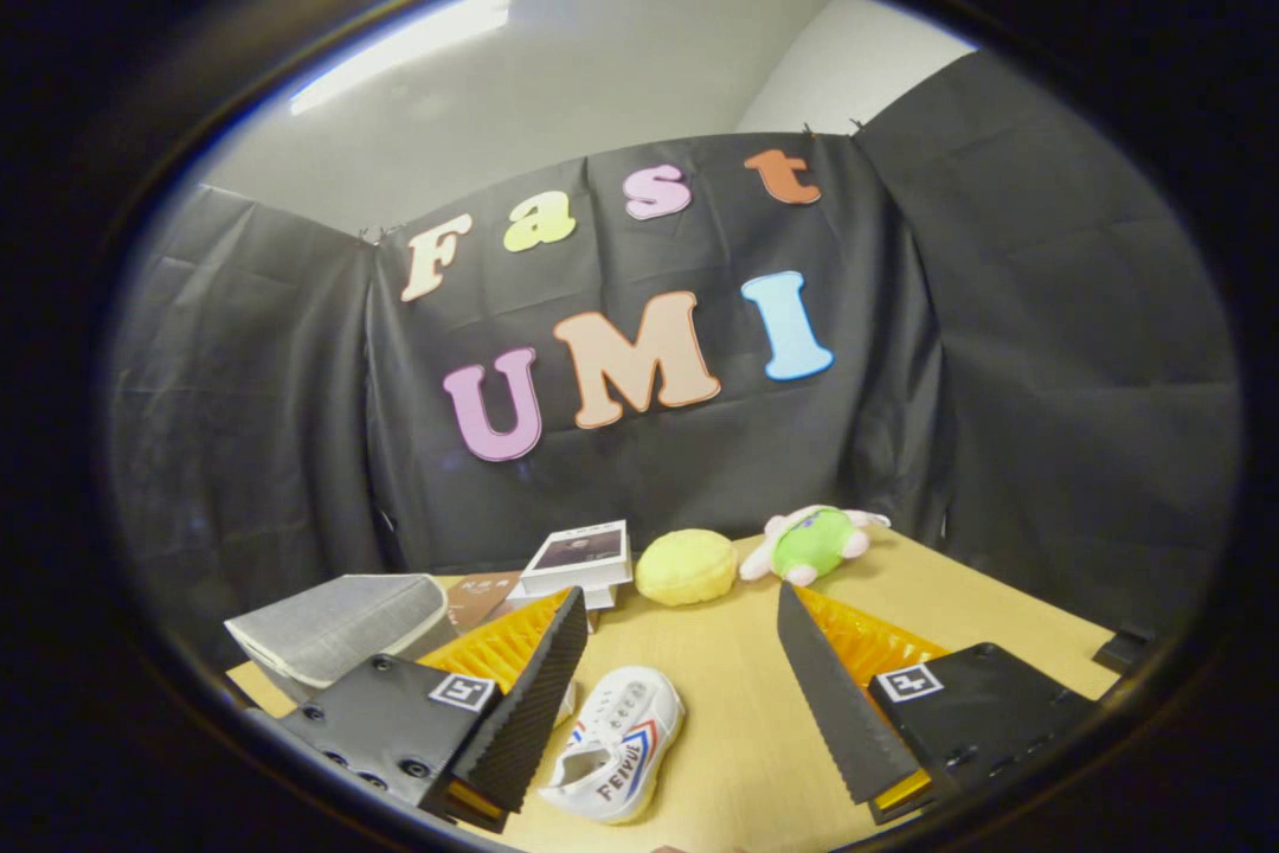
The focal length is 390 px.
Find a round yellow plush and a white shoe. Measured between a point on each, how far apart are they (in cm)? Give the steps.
Round yellow plush: pixel (689, 560), depth ≈ 55.8 cm
White shoe: pixel (625, 730), depth ≈ 24.1 cm
Gap across the image ≈ 9.8 cm
Depth gap = 55.8 - 24.1 = 31.7 cm
Distance = sqrt(gap across the image^2 + depth gap^2) = sqrt(9.8^2 + 31.7^2) = 33.2 cm
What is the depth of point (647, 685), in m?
0.310
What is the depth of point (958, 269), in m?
0.748
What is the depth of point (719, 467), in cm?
102.6
